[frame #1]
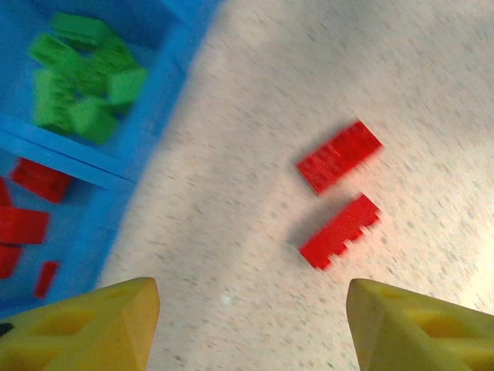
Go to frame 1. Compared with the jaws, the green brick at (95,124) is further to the left in the image.
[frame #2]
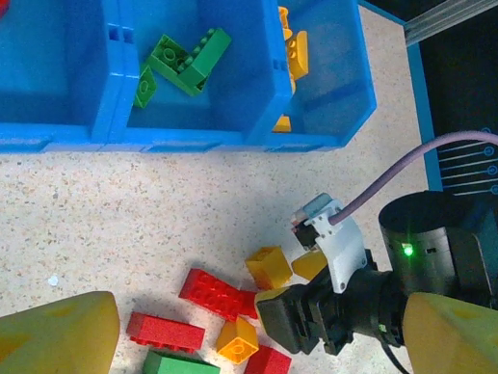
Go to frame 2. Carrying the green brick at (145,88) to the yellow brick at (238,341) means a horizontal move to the right in the frame.
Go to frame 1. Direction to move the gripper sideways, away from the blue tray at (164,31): right.
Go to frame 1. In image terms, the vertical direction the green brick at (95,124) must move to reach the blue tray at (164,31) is up.
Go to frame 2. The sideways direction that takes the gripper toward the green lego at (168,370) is left.
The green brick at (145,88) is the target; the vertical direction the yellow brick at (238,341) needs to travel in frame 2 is up.
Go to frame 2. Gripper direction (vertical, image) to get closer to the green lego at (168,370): down.
